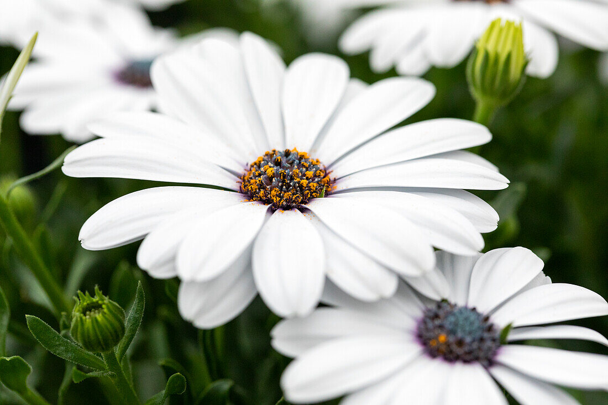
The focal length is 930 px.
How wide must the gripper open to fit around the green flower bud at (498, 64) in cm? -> 1.0
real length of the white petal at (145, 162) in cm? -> 2.6
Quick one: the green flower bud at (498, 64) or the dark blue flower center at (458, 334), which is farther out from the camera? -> green flower bud
